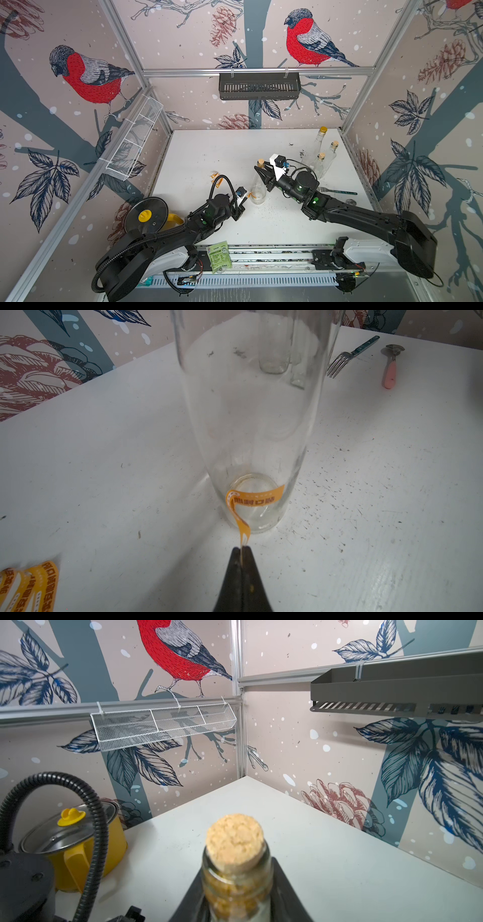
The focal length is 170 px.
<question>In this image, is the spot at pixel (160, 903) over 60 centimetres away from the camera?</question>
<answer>No.</answer>
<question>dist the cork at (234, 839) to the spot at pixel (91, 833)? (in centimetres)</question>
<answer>45.2</answer>
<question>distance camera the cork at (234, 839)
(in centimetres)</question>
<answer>6.9</answer>
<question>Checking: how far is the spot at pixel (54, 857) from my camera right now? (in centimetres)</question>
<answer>33.7</answer>
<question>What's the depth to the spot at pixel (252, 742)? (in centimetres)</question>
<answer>81.6</answer>
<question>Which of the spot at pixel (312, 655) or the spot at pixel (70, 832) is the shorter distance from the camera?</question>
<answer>spot at pixel (70, 832)</answer>
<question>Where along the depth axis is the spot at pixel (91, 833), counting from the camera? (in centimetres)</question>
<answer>36.9</answer>
